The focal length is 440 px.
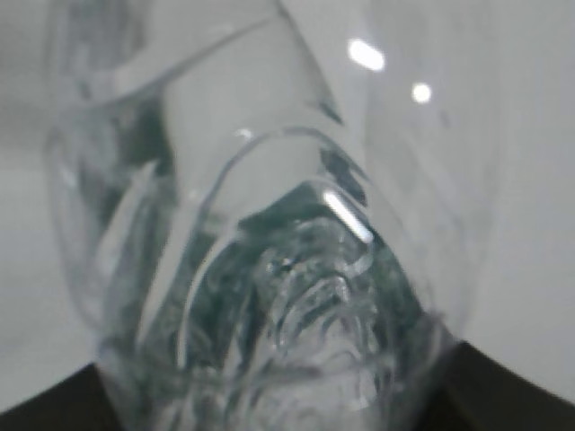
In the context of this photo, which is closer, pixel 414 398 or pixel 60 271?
pixel 414 398

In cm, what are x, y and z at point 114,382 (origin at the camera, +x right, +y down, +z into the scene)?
(-2.8, 2.9, 7.2)

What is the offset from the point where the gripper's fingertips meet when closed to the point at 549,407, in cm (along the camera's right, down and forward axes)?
(3.8, 0.4, -5.9)

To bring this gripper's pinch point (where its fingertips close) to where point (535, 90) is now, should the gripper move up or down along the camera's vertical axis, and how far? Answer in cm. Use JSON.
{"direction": "up", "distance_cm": 11.9}

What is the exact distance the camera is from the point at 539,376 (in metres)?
0.394

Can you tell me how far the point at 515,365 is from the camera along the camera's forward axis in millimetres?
404

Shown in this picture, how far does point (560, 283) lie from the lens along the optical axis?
38.0 cm

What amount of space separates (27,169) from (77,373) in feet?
0.504

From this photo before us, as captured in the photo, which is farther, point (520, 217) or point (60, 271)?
point (520, 217)

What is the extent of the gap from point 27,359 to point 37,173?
0.084 meters

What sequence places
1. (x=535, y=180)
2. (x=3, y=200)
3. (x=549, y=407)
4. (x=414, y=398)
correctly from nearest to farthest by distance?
(x=549, y=407)
(x=414, y=398)
(x=3, y=200)
(x=535, y=180)

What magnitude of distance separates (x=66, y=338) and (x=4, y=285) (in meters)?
0.041

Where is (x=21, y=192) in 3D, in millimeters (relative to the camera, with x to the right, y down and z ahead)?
(-118, -3, 196)

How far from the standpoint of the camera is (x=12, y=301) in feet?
0.638

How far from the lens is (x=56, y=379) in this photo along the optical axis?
21.1 centimetres

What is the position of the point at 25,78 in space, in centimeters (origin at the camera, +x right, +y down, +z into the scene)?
(-11.6, -5.3, 19.5)

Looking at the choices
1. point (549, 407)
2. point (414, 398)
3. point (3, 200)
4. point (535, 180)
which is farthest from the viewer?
point (535, 180)

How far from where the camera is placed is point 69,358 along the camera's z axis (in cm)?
21.7

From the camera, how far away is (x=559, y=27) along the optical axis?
1.199 feet

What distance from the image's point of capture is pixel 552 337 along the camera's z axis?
38.5 cm

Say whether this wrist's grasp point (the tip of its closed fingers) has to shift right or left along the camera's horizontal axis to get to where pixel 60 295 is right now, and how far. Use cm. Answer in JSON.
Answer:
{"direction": "left", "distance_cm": 10.8}

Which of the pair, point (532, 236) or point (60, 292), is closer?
point (60, 292)

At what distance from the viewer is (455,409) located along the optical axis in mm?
63

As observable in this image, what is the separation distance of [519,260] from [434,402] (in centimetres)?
37.4

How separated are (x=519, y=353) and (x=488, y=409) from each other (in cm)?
40.1

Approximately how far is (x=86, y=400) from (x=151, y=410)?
13 millimetres

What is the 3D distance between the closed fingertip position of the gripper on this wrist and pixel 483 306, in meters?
0.359
